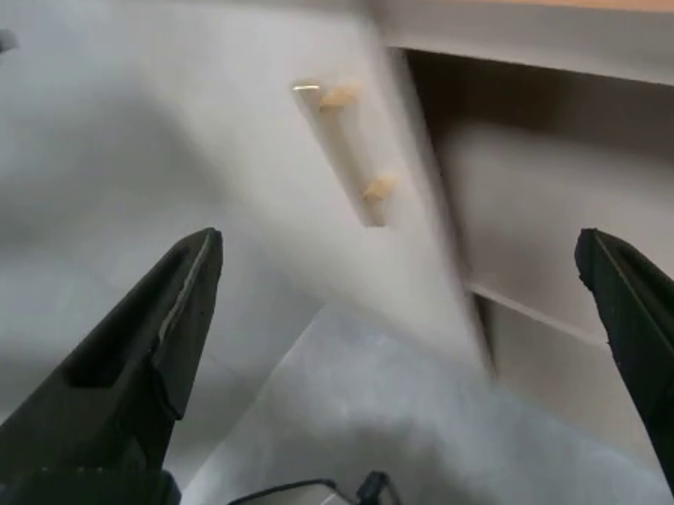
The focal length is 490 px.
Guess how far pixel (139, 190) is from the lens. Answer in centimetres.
I'd estimate 68.1 centimetres.
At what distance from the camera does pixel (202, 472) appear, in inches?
Somewhere near 38.1 inches.
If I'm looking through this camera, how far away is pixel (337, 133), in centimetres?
Around 36.1 centimetres.
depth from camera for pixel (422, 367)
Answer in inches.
About 36.0 inches.
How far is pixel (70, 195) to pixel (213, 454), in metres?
Looks like 0.593 metres.
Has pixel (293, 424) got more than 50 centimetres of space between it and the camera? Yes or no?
Yes.
